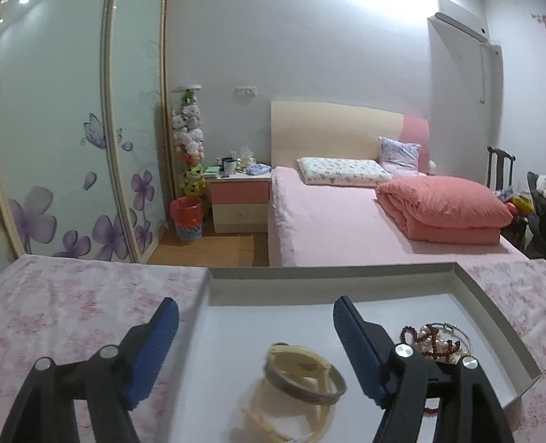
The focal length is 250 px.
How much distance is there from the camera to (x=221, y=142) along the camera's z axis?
6.498ft

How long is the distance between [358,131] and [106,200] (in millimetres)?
1884

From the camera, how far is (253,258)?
164.4 cm

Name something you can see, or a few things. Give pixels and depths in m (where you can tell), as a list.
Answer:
- red bin (185, 217): 1.742 m
- sliding-door wardrobe (52, 135): 0.683 m
- white tray (495, 311)
- nightstand (239, 200): 1.837 m
- folded quilt (446, 208): 0.927 m
- pink bed (339, 225): 1.142 m

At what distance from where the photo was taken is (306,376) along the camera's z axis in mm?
158

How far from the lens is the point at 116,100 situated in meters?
1.103

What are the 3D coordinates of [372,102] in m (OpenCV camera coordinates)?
(0.857, -1.027, 1.871)

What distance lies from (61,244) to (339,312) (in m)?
1.130

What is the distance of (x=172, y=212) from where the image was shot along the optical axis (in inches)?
69.07

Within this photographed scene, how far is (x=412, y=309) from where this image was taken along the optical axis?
241mm

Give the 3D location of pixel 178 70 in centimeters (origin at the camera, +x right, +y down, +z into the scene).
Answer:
(-75.5, -127.2, 171.0)

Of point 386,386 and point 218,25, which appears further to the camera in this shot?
point 218,25

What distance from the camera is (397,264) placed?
0.887ft

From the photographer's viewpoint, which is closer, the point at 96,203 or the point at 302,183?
the point at 96,203

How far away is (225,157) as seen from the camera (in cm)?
197.9

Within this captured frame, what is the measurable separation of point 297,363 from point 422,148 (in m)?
2.369

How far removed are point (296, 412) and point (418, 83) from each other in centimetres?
255.0

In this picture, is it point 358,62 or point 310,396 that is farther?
point 358,62
